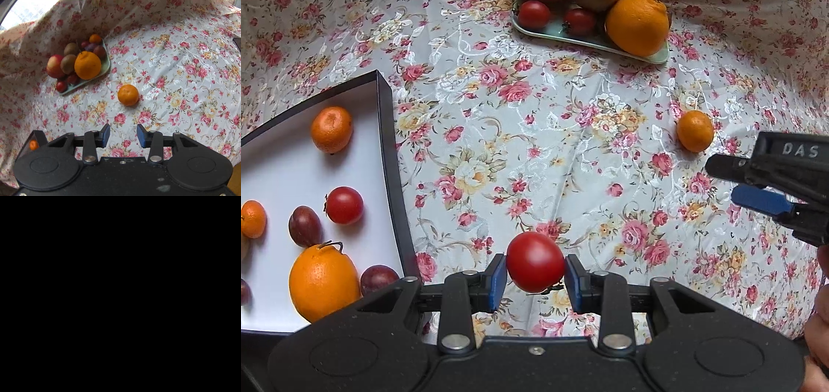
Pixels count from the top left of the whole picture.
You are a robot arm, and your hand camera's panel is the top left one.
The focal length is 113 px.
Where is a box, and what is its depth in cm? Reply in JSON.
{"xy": [38, 135], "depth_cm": 26.0}
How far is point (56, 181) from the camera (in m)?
0.033
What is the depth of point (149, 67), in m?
0.246
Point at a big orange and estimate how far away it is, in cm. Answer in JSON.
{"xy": [87, 67], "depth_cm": 23.3}
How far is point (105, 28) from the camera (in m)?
0.287
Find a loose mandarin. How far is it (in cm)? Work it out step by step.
Position in the image: (127, 95)
Edge pixels: (126, 84), (129, 106)
Span in pixels = sqrt((129 - 126)^2 + (106 - 84)^2) = 22 px
True span: about 4.3 cm
Distance from the camera = focal length * true span / span in pixels = 113 * 4.3 / 22 = 22.1 cm
